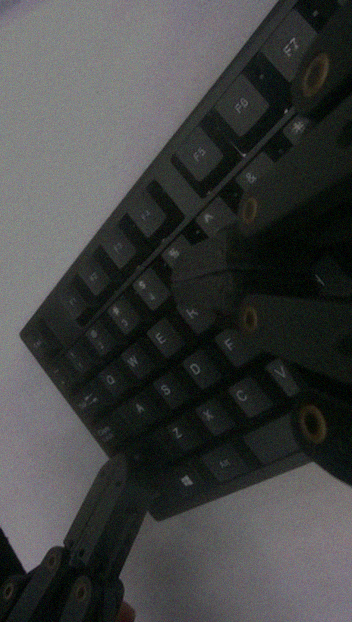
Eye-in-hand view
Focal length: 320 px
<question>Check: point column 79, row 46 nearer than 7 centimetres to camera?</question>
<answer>No.</answer>
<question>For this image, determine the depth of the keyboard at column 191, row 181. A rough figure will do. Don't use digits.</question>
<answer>Eleven centimetres.</answer>
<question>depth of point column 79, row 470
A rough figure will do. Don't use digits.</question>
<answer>Twenty-one centimetres.</answer>
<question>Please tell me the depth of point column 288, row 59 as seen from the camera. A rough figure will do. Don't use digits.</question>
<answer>Nine centimetres.</answer>
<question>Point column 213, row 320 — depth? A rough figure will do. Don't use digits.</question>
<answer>Twelve centimetres.</answer>
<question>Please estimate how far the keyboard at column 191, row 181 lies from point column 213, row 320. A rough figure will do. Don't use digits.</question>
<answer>Five centimetres.</answer>
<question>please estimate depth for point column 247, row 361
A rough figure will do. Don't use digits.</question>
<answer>Twelve centimetres.</answer>
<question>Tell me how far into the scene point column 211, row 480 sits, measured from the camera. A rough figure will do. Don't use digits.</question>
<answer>Fourteen centimetres.</answer>
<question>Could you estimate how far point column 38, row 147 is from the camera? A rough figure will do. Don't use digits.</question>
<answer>Seventeen centimetres.</answer>
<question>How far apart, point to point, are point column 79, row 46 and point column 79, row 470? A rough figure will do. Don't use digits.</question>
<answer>Twenty-four centimetres.</answer>
